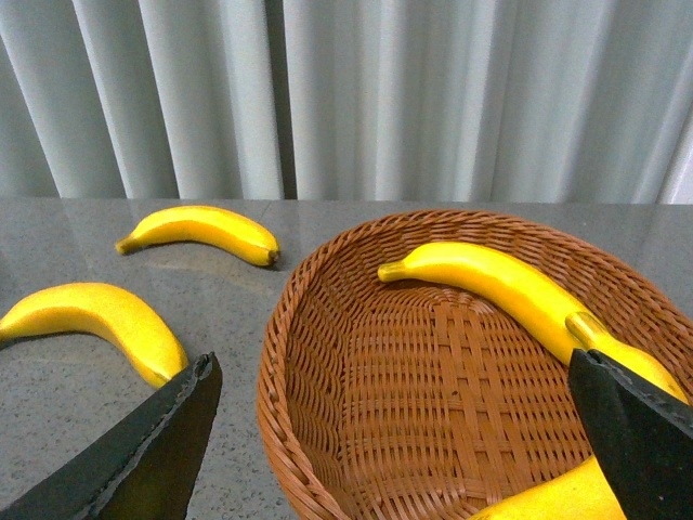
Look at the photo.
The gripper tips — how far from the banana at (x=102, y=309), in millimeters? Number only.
299
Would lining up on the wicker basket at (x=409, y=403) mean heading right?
yes
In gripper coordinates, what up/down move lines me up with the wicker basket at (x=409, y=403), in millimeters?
down by 145
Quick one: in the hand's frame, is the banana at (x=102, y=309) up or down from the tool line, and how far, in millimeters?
down by 123
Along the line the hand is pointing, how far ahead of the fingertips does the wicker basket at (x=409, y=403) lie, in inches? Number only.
4.7
